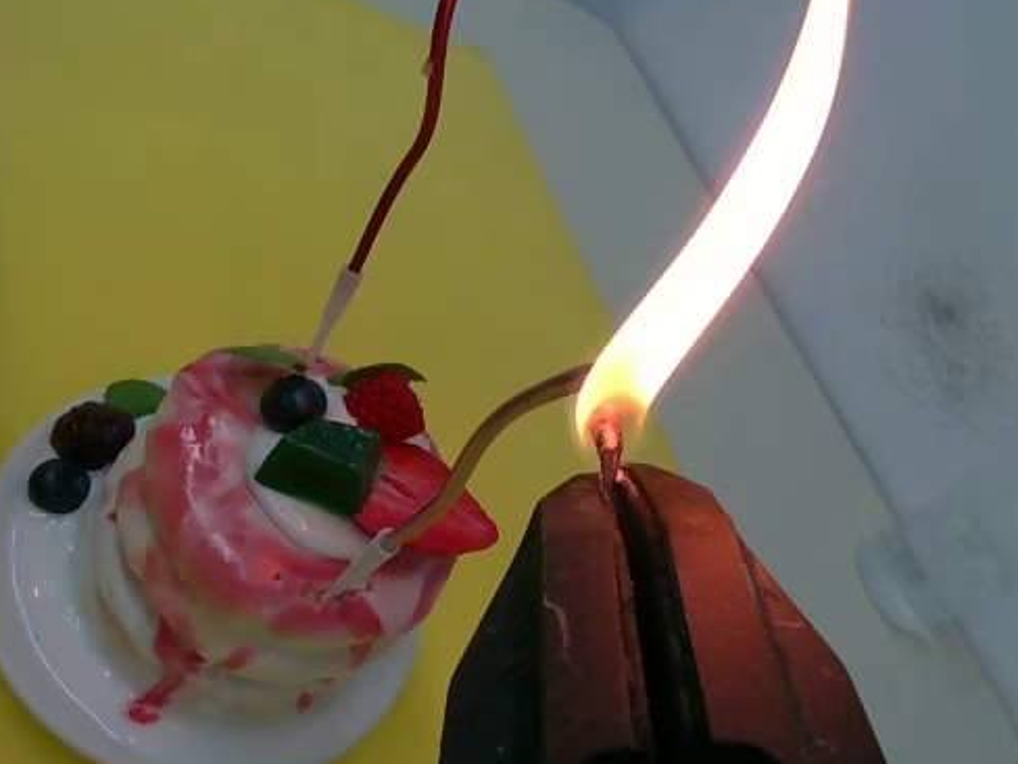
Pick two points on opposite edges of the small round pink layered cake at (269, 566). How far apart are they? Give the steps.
Real span ≈ 7.8 cm
Edges: (150, 417), (354, 671)
Span in the image = √((354 − 150)² + (671 − 417)²) = 326 px
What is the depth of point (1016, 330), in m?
0.570
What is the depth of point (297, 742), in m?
0.212
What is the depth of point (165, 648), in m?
0.187
